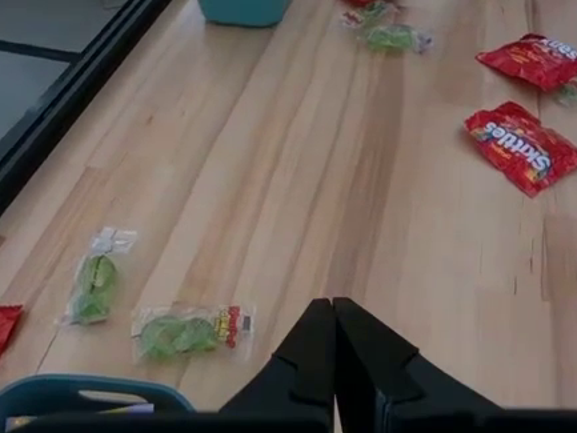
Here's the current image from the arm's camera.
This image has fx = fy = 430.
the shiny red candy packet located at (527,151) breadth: 80 millimeters
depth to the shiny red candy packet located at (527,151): 327 millimeters
